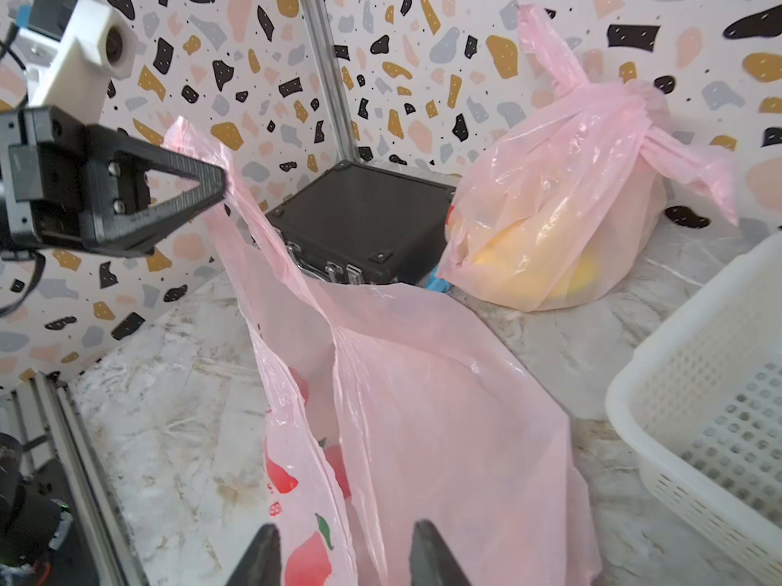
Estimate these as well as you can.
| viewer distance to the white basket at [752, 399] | 33.9 centimeters |
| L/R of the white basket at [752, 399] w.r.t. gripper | Right |
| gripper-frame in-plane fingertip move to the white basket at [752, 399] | Right: 35.1 centimeters; down: 12.1 centimeters |
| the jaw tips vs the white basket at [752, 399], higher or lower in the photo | Lower |
